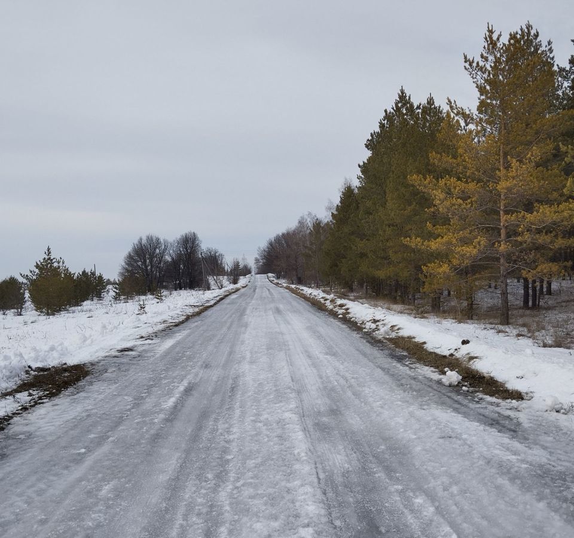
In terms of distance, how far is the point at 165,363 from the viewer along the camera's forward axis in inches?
272

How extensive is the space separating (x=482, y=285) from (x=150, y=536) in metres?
14.6

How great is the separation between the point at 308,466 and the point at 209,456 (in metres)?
0.92

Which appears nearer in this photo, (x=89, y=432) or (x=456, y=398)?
(x=89, y=432)

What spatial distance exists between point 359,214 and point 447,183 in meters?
11.9

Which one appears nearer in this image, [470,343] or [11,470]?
[11,470]

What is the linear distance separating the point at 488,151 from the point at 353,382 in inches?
391

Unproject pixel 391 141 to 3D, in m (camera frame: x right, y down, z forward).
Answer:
(6.24, -7.64, 20.67)

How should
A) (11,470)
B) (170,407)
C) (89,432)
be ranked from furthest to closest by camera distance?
(170,407), (89,432), (11,470)

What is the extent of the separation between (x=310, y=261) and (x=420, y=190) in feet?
91.7

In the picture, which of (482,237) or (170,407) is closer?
(170,407)

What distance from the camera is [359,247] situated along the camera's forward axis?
2234 centimetres

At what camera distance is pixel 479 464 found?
2938mm

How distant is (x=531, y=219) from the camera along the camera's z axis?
10.3m

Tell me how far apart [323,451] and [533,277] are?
11.3m

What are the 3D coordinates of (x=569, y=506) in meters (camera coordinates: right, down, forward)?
(1.95, 1.64, 2.38)

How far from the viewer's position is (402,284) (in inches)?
886

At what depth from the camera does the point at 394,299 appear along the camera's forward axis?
75.0ft

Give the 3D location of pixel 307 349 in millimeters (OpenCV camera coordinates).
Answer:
(448, 1811, 7723)

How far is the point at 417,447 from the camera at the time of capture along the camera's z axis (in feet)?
10.7

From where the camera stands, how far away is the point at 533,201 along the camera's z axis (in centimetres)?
1237

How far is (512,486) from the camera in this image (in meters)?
2.63

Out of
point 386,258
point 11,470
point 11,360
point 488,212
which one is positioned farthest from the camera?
point 386,258
